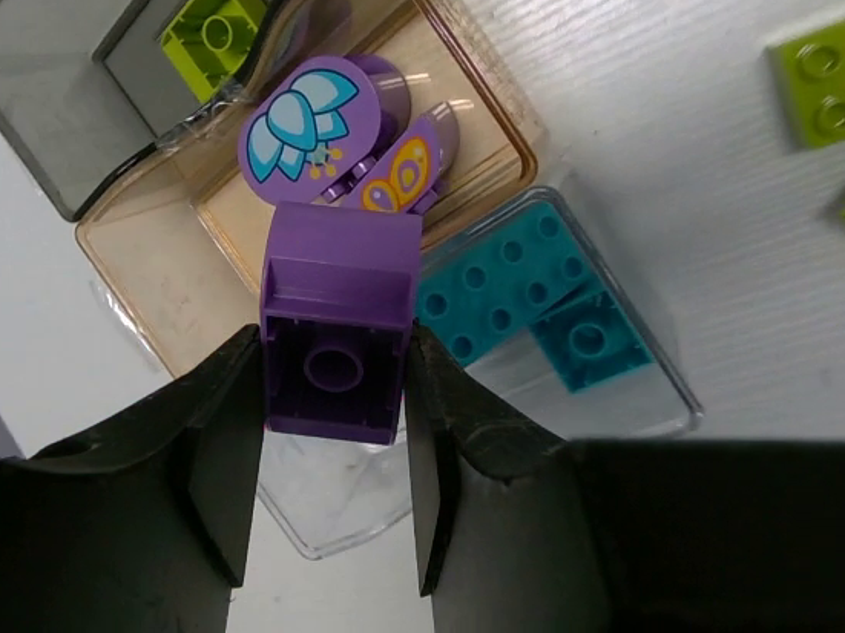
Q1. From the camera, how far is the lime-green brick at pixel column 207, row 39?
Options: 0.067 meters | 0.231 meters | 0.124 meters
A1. 0.231 meters

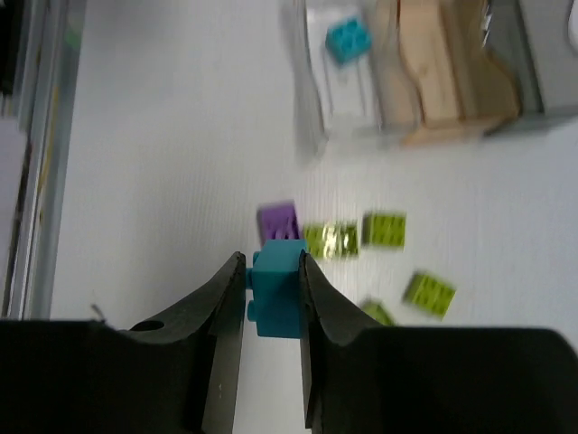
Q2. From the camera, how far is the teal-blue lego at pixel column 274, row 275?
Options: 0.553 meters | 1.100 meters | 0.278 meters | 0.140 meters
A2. 0.140 meters

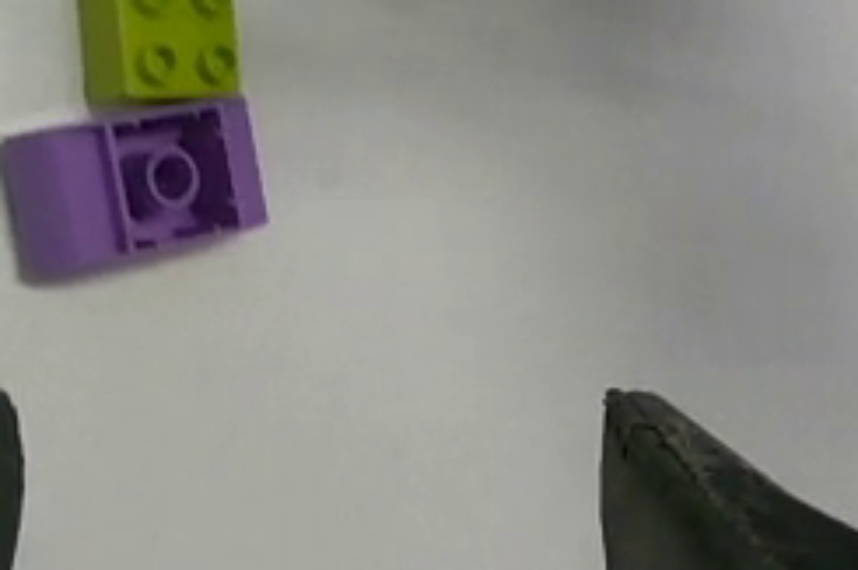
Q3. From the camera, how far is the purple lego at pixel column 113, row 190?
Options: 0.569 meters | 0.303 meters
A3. 0.303 meters

